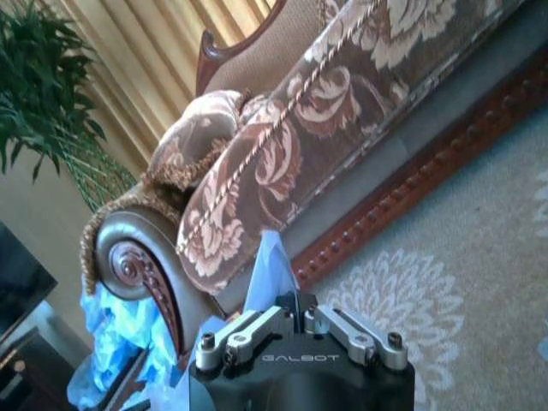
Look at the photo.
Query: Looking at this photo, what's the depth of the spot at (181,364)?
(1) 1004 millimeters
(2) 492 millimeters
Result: 1
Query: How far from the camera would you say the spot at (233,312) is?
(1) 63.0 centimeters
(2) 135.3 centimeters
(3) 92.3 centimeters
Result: 3
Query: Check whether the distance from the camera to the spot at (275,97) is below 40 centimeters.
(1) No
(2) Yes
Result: 1
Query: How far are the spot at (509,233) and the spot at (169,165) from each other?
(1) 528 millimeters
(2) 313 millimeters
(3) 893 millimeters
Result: 3
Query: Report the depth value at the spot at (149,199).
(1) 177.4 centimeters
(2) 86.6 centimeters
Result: 2
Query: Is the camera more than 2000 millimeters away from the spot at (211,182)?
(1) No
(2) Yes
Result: 1
